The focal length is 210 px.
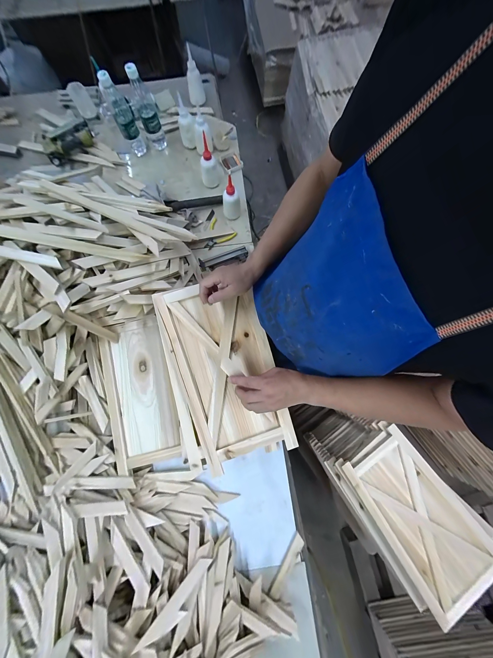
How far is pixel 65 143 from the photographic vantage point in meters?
0.85

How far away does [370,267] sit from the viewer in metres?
0.23

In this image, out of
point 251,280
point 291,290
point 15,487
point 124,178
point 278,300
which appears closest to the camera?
point 291,290

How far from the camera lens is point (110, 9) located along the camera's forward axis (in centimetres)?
128.2

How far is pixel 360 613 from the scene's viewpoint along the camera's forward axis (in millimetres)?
1111

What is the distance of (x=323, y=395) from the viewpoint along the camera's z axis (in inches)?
16.27

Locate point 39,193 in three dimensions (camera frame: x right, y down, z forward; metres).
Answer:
(-0.602, -0.393, 0.625)

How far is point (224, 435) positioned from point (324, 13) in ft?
7.62

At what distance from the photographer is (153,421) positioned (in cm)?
64.0

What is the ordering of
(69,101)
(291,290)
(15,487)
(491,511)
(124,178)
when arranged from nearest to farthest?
(291,290) < (15,487) < (124,178) < (69,101) < (491,511)

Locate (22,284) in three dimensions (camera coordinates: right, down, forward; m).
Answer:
(-0.576, -0.115, 0.553)

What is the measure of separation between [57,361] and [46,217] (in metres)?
0.39

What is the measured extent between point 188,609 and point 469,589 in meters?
0.75

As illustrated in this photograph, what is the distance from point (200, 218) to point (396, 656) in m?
1.85

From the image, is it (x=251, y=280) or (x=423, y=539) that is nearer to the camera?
(x=251, y=280)

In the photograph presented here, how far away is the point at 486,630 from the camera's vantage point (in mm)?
891

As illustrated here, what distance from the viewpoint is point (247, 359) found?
536mm

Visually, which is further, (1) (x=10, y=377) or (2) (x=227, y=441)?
(1) (x=10, y=377)

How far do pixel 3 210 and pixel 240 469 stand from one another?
970 millimetres

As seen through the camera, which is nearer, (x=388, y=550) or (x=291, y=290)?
(x=291, y=290)

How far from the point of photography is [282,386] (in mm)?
425

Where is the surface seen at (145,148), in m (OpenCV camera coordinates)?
(-0.403, -0.715, 0.854)

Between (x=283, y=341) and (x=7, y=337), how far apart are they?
74.3 centimetres
